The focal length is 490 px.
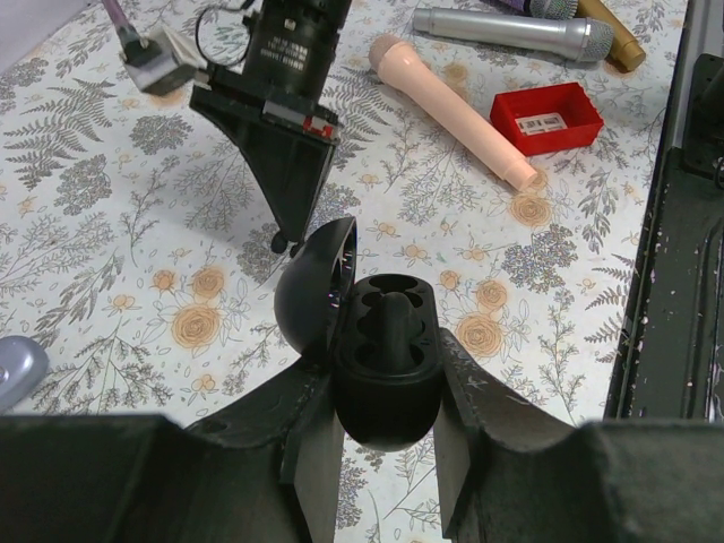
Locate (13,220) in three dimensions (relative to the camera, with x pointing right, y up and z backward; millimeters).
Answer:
(-323, 48, -472)

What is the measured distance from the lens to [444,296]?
0.425 metres

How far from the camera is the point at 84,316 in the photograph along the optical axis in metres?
0.423

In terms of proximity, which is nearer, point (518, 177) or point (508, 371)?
point (508, 371)

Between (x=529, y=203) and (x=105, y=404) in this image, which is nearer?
(x=105, y=404)

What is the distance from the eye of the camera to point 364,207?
47.4 cm

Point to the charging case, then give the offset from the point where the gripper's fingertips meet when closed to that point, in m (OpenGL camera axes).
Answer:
(387,396), offset (-0.003, -0.004, 0.054)

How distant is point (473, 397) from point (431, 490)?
29.6 centimetres

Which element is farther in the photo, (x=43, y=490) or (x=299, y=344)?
(x=299, y=344)

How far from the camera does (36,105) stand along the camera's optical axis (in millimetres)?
547

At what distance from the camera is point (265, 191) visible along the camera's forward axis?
0.362m

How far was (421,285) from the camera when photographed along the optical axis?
13.2 cm

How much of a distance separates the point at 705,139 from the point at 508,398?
56.4cm

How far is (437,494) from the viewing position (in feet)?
1.137

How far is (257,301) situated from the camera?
427mm

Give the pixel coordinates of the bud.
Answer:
(278,242)

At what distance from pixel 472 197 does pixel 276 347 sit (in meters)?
0.237

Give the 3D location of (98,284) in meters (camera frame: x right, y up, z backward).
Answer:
(-0.228, -0.011, -0.438)

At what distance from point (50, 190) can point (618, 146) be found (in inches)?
22.93
